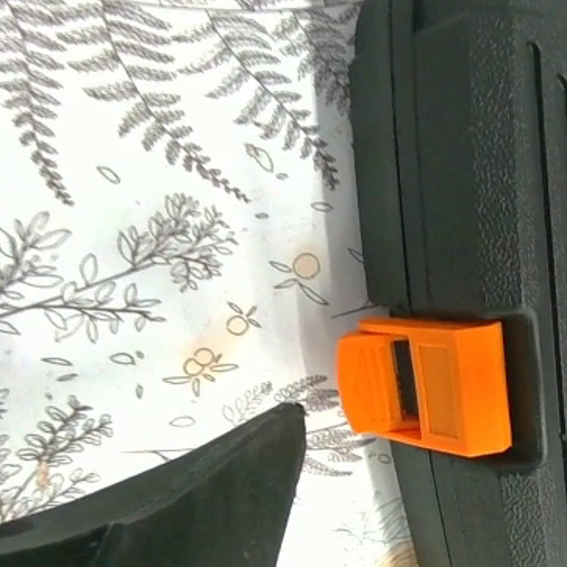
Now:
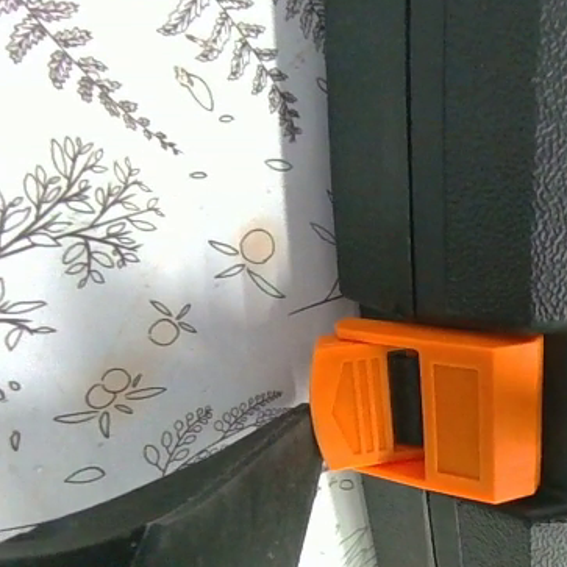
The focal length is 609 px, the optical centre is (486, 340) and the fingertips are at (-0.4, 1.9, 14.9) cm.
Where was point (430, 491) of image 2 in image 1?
[428, 450]
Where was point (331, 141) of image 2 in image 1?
[357, 187]
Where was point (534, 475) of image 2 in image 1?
[504, 436]
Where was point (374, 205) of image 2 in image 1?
[381, 230]
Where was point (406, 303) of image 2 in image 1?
[404, 302]
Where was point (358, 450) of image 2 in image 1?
[374, 418]
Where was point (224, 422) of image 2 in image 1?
[281, 395]
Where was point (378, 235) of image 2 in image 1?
[385, 252]
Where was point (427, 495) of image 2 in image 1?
[429, 456]
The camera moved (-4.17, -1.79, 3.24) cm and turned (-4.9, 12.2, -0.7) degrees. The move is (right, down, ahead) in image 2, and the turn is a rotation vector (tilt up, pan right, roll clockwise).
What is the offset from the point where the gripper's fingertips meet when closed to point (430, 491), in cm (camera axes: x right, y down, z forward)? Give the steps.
Same point in image 1: (428, 450)
Lens distortion: small
Corrected for the turn = (428, 450) rotated by (4.9, -12.2, 0.7) degrees = (293, 399)
Shift in x = 293 - 430 = -137 px
Pixels from centre = 293 - 486 = -193 px
Depth = (focal length × move right - pixels from centre × move ahead) / shift = (609 × (-4.17) - (-193) × 3.24) / (-137) = (-2539.53 - (-625.32)) / (-137) = -1914.21 / (-137) = 14.0 cm
Right of the camera = (x - centre x) × depth / focal length = (430 - 486) × 14.0 / 609 = -1.3 cm
Down from the camera = (y - centre y) × depth / focal length = (491 - 340) × 14.0 / 609 = 3.5 cm
From the fingertips = (right, down, depth) - fingertips = (-1.3, 3.5, 14.0) - (-0.4, 1.9, 14.9) = (-0.9, 1.6, -0.9) cm
Between the fingers? yes
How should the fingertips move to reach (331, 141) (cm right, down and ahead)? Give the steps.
Same point in image 1: (357, 187)
Lens distortion: small
Corrected for the turn = (357, 187) rotated by (4.9, -12.2, 0.7) degrees = (210, 114)
Shift in x = 210 - 331 = -121 px
Pixels from centre = 210 - 486 = -276 px
Depth = (focal length × move right - pixels from centre × move ahead) / shift = (609 × (-4.17) - (-276) × 3.24) / (-121) = (-2539.53 - (-894.24)) / (-121) = -1645.29 / (-121) = 13.6 cm
Right of the camera = (x - centre x) × depth / focal length = (331 - 486) × 13.6 / 609 = -3.5 cm
Down from the camera = (y - centre y) × depth / focal length = (141 - 340) × 13.6 / 609 = -4.4 cm
From the fingertips = (right, down, depth) - fingertips = (-3.5, -4.4, 13.6) - (-0.4, 1.9, 14.9) = (-3.1, -6.3, -1.3) cm
Between the fingers? no
